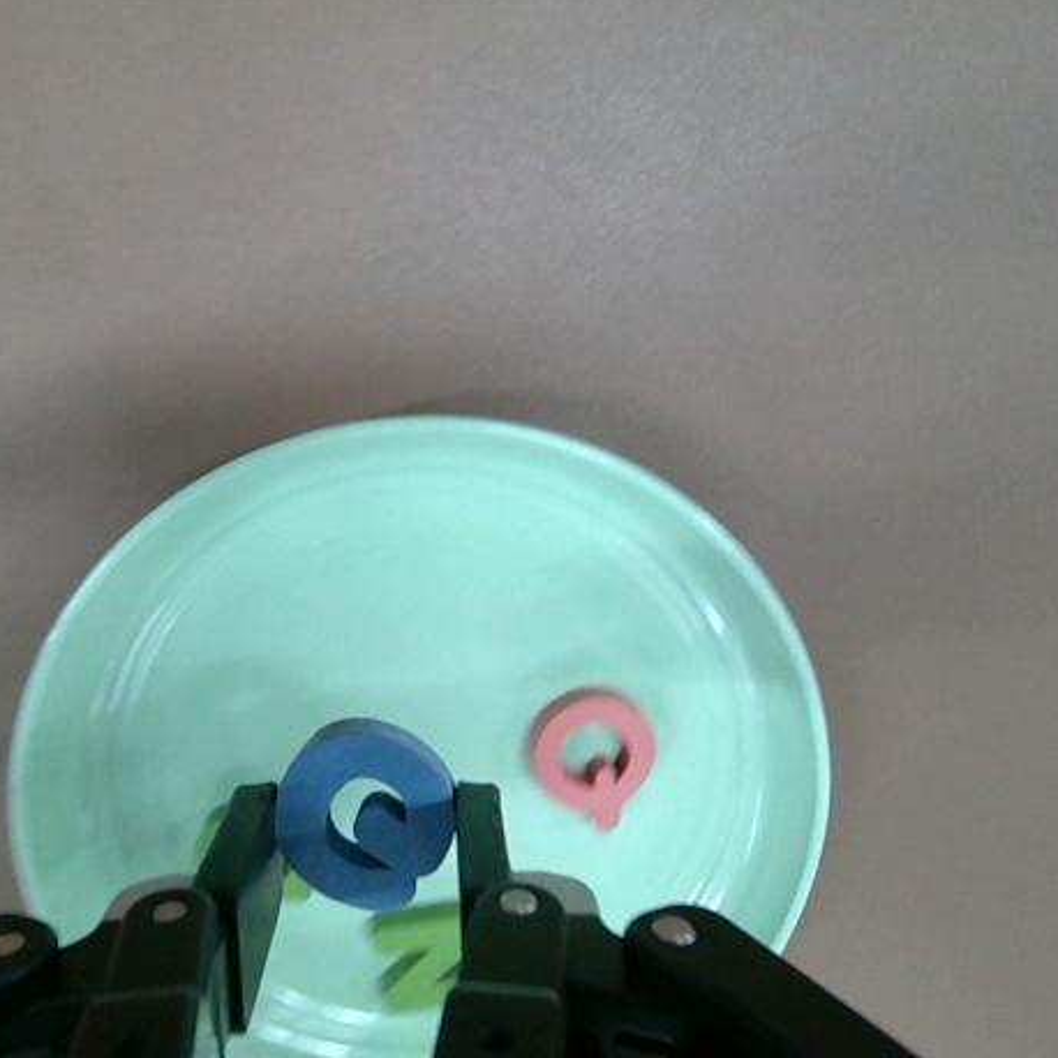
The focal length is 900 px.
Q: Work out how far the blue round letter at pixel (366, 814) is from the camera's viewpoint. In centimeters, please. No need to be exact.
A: About 15cm.
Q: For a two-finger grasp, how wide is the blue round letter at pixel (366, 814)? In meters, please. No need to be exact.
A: 0.03m
